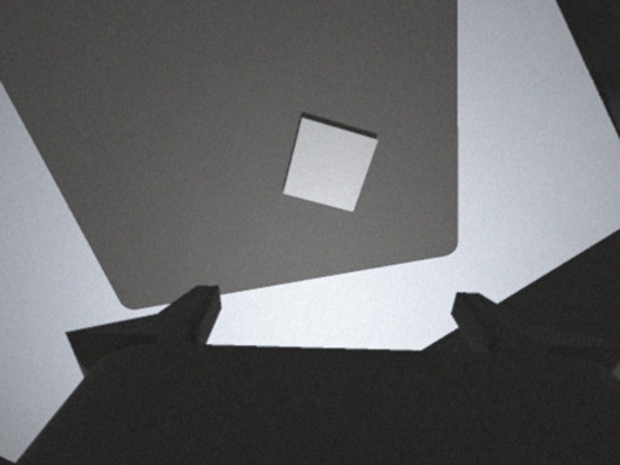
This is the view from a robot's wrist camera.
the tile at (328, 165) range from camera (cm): 34.6
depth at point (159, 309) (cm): 43.4
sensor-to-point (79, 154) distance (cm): 34.7
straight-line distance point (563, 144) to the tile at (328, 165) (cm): 27.0
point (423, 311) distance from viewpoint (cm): 44.0
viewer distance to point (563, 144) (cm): 34.8
